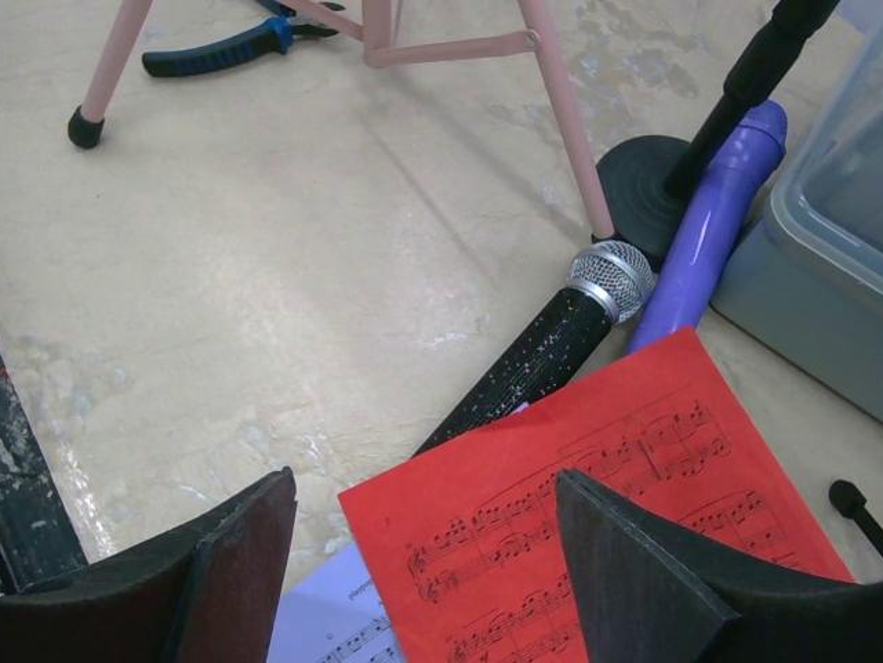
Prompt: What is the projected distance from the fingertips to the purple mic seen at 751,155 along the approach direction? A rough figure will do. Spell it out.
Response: twenty-seven centimetres

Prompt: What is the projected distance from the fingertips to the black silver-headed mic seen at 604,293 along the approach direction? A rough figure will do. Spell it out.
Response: nineteen centimetres

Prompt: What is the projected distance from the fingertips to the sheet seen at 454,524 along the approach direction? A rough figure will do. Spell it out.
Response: seven centimetres

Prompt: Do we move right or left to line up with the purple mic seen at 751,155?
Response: right

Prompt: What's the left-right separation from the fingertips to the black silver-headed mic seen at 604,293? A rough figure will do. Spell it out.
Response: right: ten centimetres

